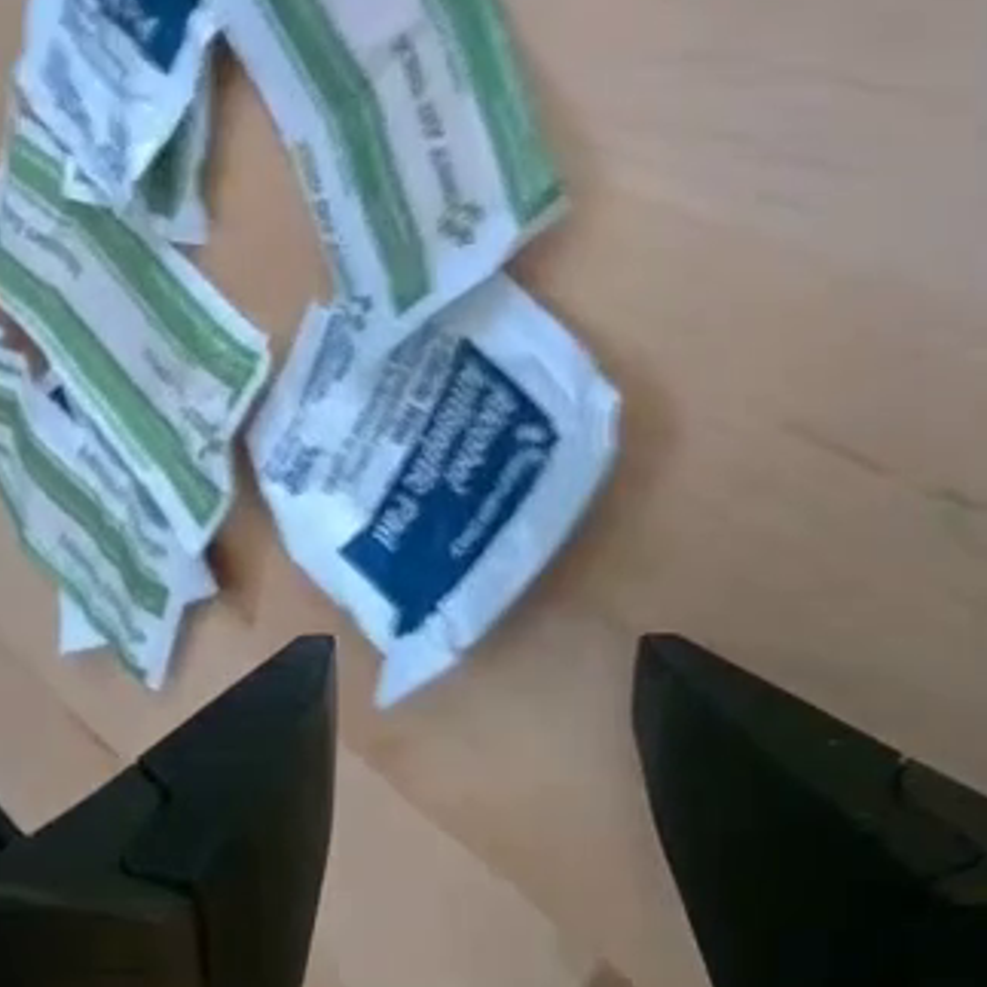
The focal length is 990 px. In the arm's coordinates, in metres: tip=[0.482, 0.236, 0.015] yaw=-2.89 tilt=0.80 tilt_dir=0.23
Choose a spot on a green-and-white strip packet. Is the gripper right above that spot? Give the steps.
Green-and-white strip packet: at (365, 29)
Spot straight below the gripper: (578, 630)
Error right in the image ~ -0.034 m
Error up in the image ~ 0.068 m
Image right, in the arm's axes = (cos(yaw), sin(yaw)) = (cos(-2.89), sin(-2.89)) = (-0.969, -0.249)
Image up, in the arm's axes = (-sin(yaw), cos(yaw)) = (0.249, -0.969)
Move = error right * image right + error up * image up = -0.034 * (-0.969, -0.249) + 0.068 * (0.249, -0.969) = (0.050, -0.057) m
Goal = tip + move = (0.482, 0.236) + (0.050, -0.057) = (0.532, 0.179) m
Distance to move = sqrt(0.050**2 + (-0.057)**2) = 0.076 m
Lined up (within 0.02 m)? 0.076 >= 0.02, so no
